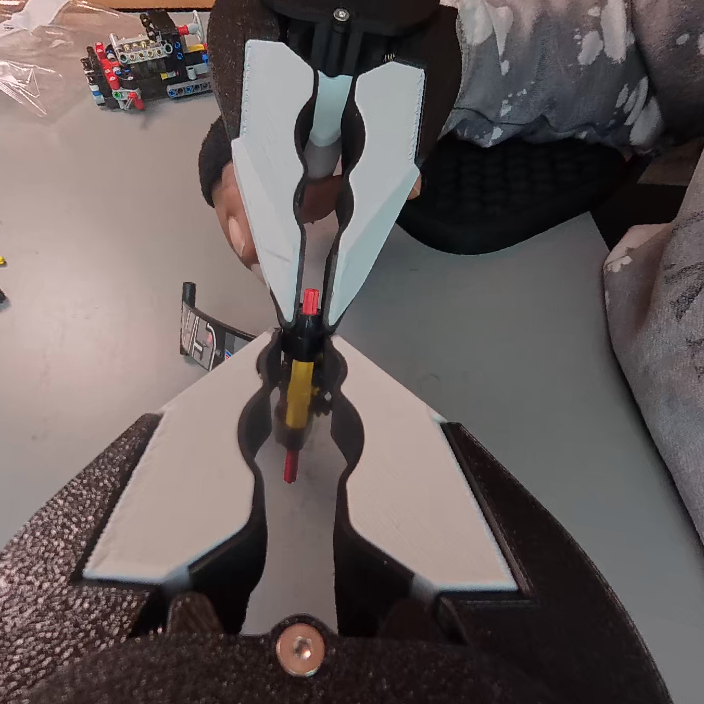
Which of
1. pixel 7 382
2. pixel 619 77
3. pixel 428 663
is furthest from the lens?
pixel 619 77

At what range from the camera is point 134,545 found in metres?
0.06

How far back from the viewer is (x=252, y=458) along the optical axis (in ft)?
0.34

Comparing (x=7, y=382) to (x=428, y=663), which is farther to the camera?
(x=7, y=382)

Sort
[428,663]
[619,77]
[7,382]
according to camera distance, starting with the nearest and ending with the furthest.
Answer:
[428,663] → [7,382] → [619,77]

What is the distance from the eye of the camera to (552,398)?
0.23m

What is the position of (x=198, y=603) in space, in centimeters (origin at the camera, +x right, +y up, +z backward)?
(-2.2, -3.6, -5.5)

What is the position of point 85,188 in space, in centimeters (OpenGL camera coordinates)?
(-20.9, 12.6, -31.2)

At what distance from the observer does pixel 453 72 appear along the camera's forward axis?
16.5cm

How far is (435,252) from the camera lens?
0.29m

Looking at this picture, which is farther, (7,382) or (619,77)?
(619,77)

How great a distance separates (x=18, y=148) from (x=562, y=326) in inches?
17.47

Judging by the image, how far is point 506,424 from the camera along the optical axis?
22.3 cm

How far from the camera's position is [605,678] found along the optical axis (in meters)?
0.06

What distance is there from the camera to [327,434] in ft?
0.69

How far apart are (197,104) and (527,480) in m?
0.41

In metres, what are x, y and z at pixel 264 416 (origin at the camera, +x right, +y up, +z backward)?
(-0.023, -0.017, -0.103)

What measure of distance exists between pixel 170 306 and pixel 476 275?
19.5 cm

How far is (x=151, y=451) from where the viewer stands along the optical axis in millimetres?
80

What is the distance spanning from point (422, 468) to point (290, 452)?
8.6 centimetres

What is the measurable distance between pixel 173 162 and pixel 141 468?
1.098 feet

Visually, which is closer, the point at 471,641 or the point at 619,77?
the point at 471,641

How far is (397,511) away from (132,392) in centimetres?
18.9
